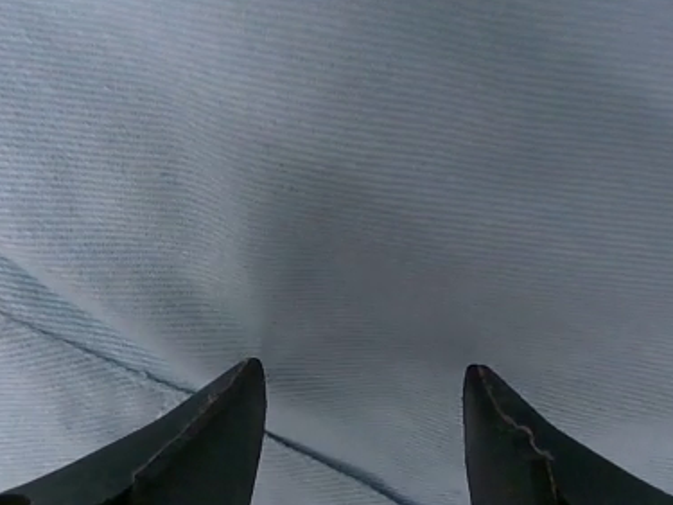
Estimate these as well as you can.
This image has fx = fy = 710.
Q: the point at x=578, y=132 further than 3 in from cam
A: yes
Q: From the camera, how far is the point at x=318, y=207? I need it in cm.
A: 15.4 cm
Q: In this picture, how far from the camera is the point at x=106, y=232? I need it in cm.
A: 16.6 cm
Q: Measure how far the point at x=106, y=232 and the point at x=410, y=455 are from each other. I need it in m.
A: 0.094 m
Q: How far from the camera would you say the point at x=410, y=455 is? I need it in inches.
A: 7.1 in
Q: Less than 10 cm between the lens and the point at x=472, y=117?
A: no
